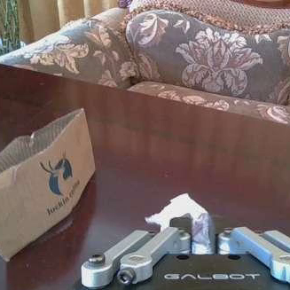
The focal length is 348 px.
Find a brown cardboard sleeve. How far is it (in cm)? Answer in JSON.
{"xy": [32, 182], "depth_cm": 21.7}
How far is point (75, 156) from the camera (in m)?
0.253
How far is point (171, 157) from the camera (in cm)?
31.0
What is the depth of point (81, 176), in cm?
26.4
